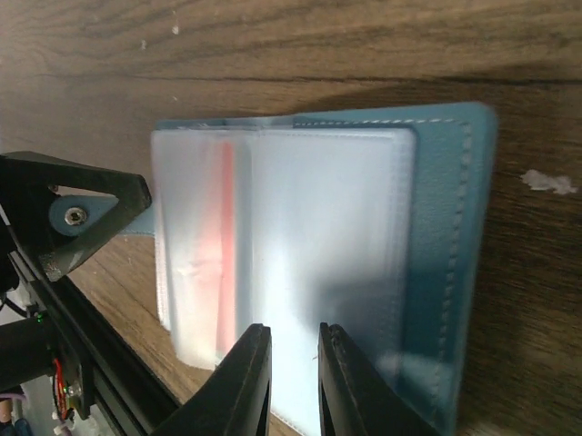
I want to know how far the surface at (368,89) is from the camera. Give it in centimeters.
9.9 centimeters
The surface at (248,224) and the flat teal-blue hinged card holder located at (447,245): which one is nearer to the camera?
the flat teal-blue hinged card holder located at (447,245)
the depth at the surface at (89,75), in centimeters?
24.2 centimeters
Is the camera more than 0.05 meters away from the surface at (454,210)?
yes
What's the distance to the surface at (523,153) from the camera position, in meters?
0.076 meters
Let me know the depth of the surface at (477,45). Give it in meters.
0.079 meters
